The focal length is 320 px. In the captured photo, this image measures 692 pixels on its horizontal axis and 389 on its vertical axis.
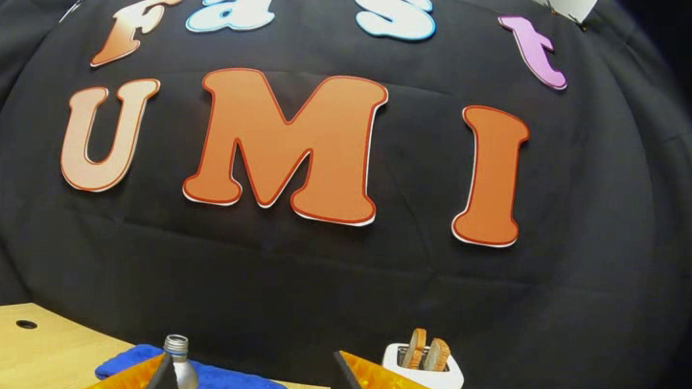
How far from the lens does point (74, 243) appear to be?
47.7 centimetres

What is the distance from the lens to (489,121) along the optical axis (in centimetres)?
55.8

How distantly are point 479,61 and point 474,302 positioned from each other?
555mm

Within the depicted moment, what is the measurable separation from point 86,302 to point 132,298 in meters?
0.145

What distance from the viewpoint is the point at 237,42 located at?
1.913 ft

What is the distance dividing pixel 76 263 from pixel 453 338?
82.1 centimetres

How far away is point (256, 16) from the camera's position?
606mm

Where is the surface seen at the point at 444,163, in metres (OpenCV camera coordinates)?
(0.182, -0.065, 0.544)

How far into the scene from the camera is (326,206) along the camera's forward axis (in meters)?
0.521

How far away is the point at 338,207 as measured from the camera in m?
0.521

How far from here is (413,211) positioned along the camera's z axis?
0.529m

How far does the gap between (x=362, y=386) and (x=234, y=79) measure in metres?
0.616

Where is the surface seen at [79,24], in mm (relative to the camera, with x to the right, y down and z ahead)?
(-846, -759, 626)

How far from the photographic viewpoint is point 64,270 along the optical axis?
1.525ft

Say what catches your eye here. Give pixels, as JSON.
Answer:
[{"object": "white toaster", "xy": [426, 367]}]
